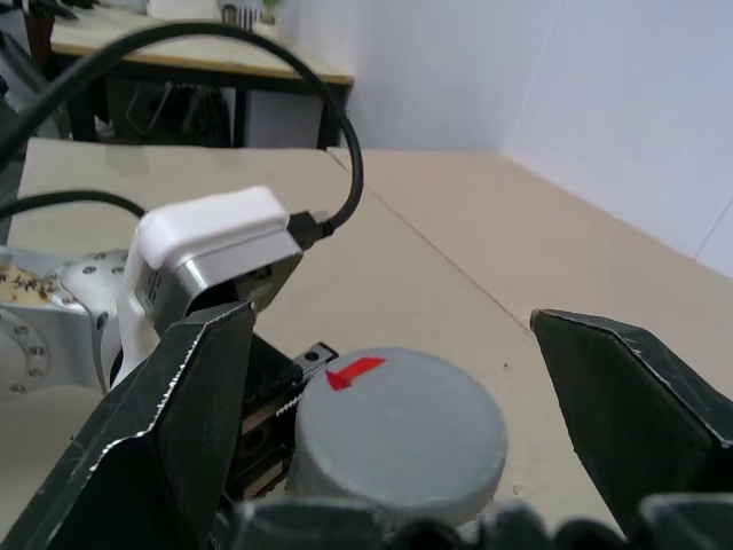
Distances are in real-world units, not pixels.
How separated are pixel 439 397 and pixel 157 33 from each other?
0.145 m

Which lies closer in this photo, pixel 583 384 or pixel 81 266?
pixel 583 384

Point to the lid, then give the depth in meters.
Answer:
(396,432), 0.101 meters

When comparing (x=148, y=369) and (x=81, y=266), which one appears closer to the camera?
(x=148, y=369)

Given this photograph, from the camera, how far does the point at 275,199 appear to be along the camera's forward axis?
0.136m

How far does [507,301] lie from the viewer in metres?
0.433

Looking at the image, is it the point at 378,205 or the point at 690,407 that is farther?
the point at 378,205

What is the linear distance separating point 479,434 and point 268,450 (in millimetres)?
85

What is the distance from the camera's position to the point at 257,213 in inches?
5.08

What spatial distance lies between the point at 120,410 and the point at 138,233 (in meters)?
0.068

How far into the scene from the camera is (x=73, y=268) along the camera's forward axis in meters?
0.198

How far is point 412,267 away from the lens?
459 millimetres

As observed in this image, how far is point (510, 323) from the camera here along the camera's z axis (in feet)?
1.325

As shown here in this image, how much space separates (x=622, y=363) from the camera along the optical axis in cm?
7.2

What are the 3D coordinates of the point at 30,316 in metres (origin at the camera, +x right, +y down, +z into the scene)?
(-0.133, 0.018, 0.180)

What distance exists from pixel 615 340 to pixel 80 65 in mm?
151

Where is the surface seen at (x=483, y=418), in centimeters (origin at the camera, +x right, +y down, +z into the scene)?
(2.9, 3.5, 10.6)

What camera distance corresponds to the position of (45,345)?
0.603 ft
